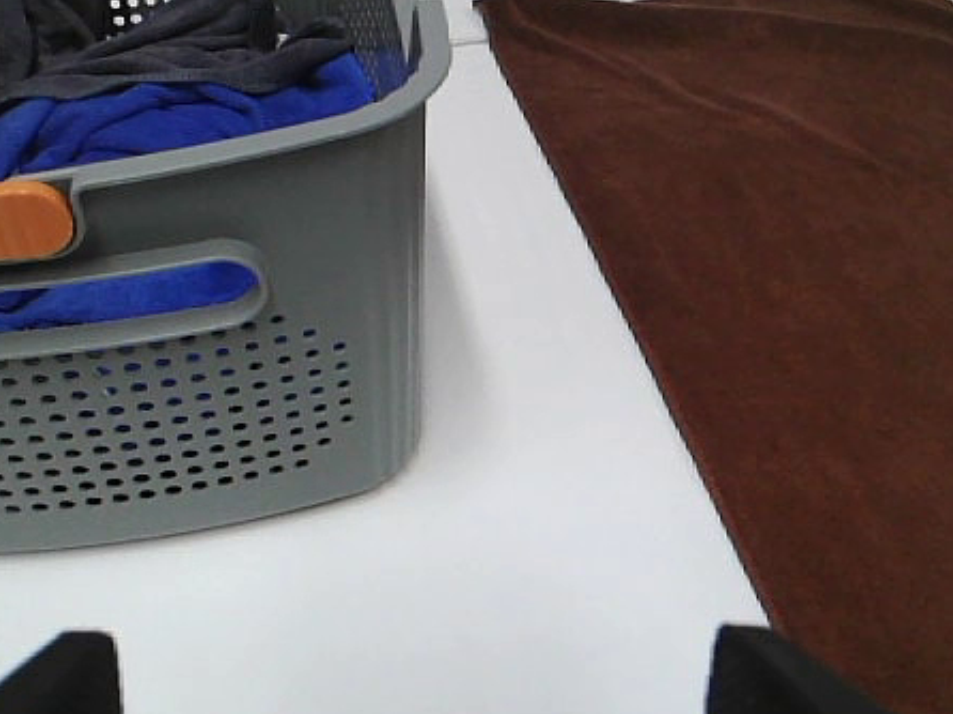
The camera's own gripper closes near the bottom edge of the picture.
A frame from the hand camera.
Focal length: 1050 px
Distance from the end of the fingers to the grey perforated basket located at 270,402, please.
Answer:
about 10.9 in
